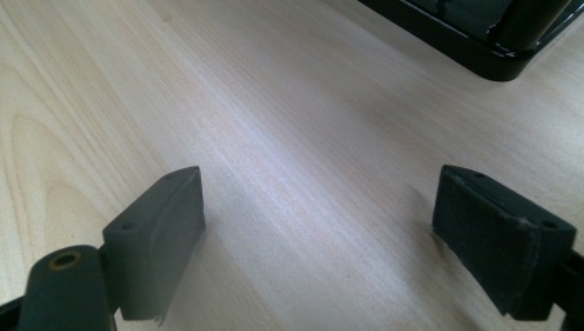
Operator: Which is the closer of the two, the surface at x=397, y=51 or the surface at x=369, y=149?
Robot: surface at x=369, y=149
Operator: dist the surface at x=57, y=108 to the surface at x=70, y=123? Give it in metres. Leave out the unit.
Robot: 0.012
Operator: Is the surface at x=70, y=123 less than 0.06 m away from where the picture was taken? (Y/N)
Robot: N
